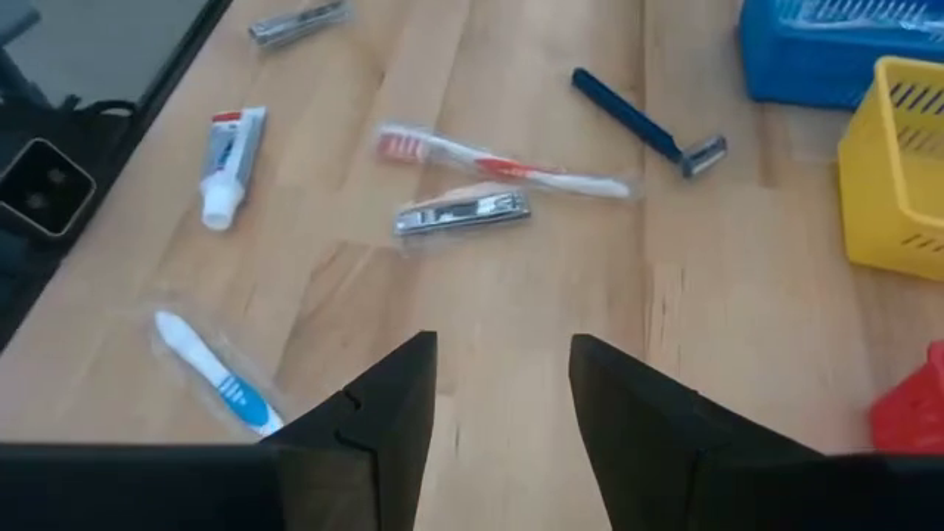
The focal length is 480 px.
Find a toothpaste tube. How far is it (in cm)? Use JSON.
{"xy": [230, 162], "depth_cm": 29.1}
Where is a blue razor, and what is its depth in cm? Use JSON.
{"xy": [648, 126], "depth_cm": 30.5}
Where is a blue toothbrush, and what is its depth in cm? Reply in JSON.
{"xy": [214, 368], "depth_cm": 23.6}
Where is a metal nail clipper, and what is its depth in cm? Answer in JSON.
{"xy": [460, 217], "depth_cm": 27.5}
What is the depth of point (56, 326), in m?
0.26
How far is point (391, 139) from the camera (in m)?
0.31
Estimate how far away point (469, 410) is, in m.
0.23
